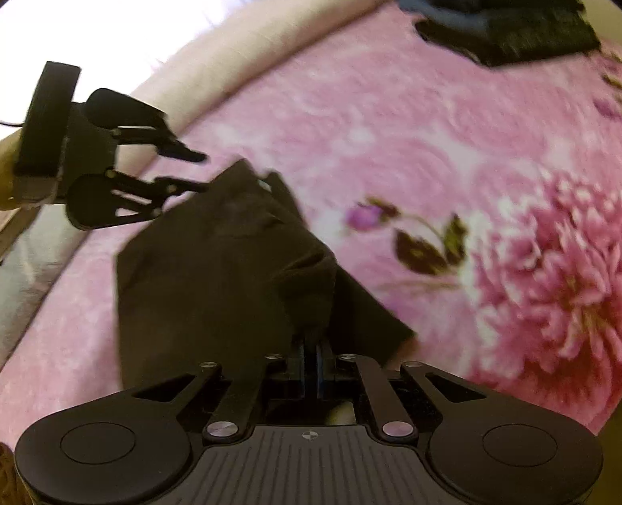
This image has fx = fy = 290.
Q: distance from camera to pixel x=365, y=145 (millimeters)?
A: approximately 368 millimeters
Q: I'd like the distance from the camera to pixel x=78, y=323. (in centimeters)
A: approximately 43.4 centimeters
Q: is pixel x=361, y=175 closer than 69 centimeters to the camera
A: yes
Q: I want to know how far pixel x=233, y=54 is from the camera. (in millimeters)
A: approximately 557 millimeters
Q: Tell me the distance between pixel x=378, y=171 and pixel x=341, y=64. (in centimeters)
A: approximately 34.4 centimeters
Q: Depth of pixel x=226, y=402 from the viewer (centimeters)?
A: approximately 6.5 centimeters
